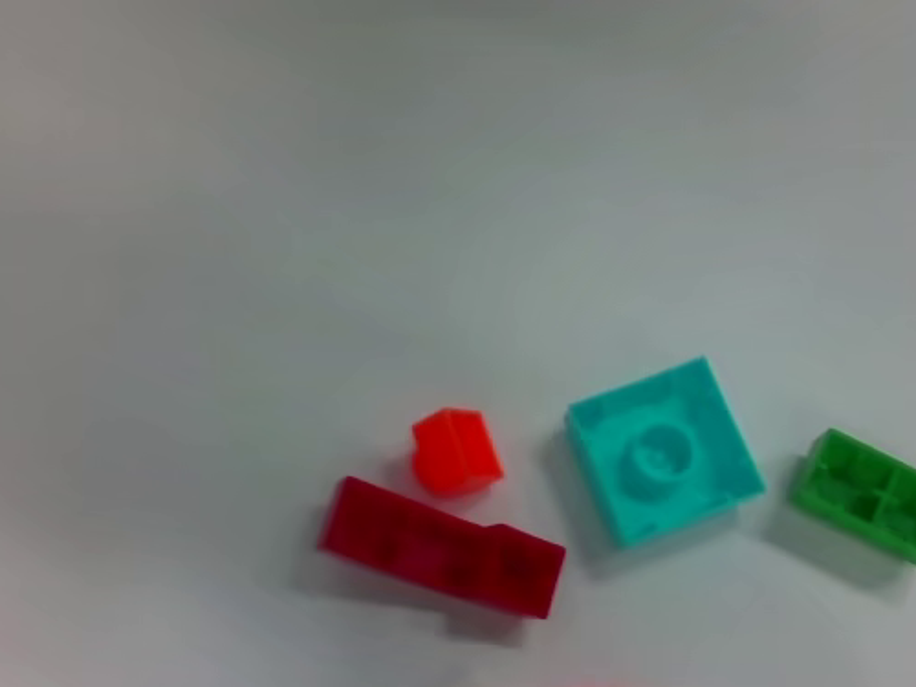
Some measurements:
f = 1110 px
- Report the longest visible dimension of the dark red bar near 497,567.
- 0.048 meters
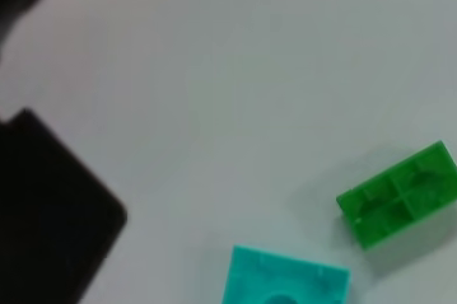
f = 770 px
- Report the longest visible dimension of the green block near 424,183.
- 0.032 meters
